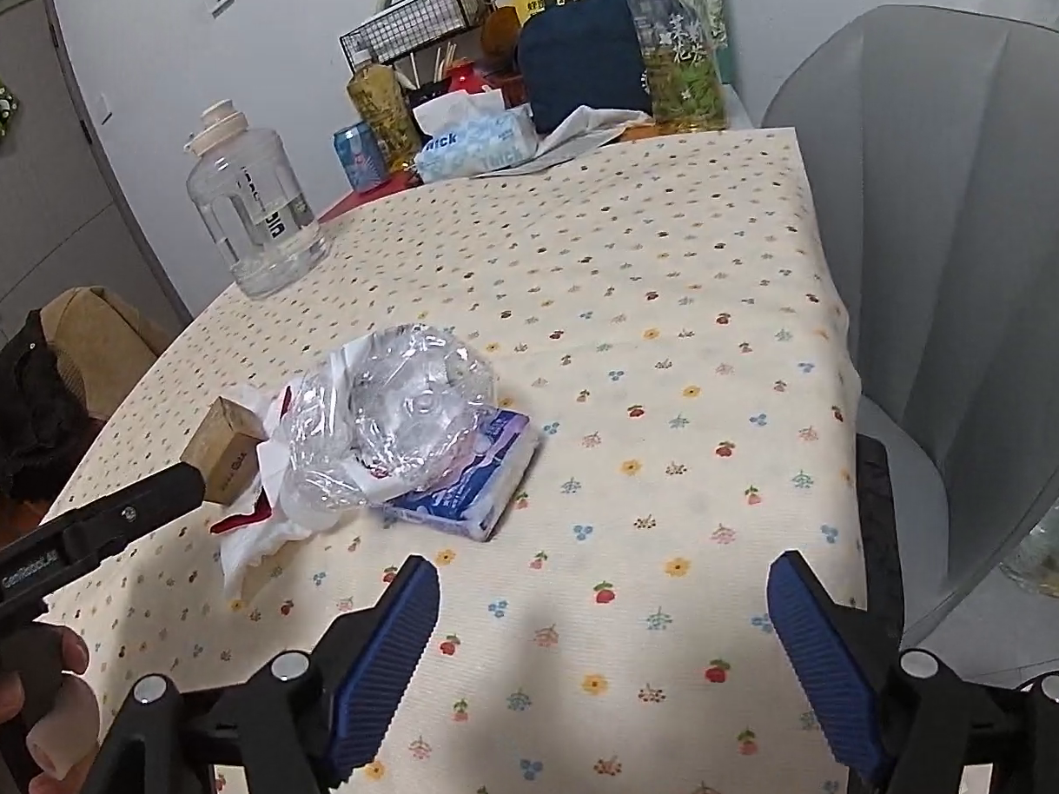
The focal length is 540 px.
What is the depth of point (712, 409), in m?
0.223
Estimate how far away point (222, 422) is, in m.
0.217
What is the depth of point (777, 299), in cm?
27.1
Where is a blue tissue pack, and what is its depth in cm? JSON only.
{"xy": [471, 505], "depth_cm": 19.4}
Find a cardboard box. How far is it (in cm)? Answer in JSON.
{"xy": [225, 442], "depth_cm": 21.4}
